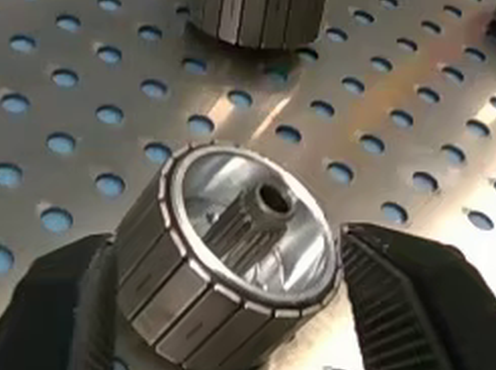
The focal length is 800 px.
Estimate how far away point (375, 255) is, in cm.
8.8
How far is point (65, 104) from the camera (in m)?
0.192
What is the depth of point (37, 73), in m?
0.197
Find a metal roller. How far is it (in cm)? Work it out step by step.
Location: (227, 245)
Edge pixels: (142, 336), (297, 182)
Size in pixels = √((297 - 142)² + (336 - 182)²) = 218 px
Real size ≈ 4.0 cm
Distance = focal length × real size / size in pixels = 800 × 4.0 / 218 = 14.7 cm
